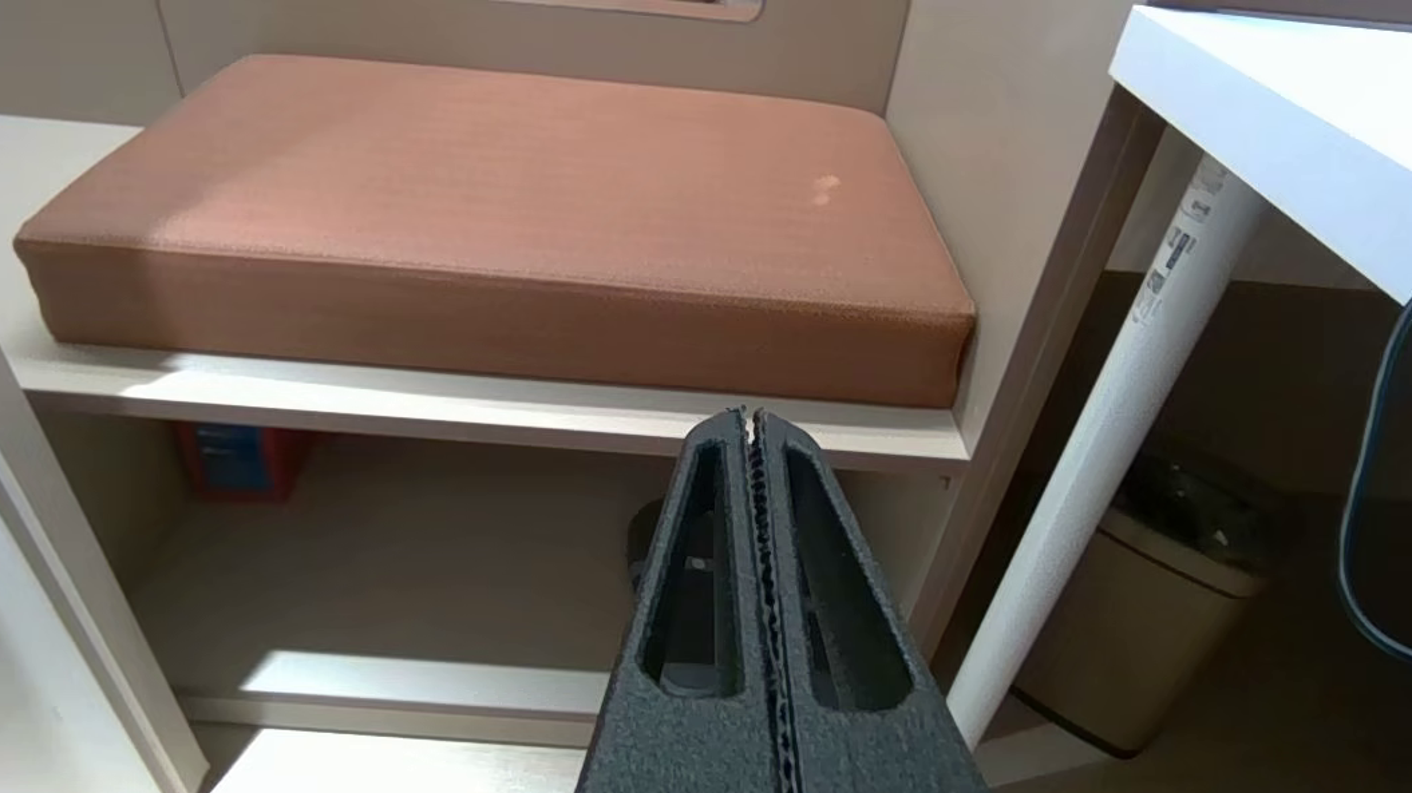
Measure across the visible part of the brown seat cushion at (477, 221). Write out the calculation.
Real size ≈ 65.9 cm
Endpoints: (65, 189), (951, 259)
Size in pixels = √((951 - 65)² + (259 - 189)²) = 889 px
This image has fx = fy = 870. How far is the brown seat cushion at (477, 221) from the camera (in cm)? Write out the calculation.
Distance from the camera = focal length × real size / size in pixels = 870 × 65.9 / 889 = 64.5 cm
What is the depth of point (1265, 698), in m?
0.99
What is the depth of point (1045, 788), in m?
0.89
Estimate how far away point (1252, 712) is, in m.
0.97
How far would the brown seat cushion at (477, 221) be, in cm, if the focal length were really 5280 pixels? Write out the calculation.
Distance from the camera = focal length × real size / size in pixels = 5280 × 65.9 / 889 = 391.4 cm
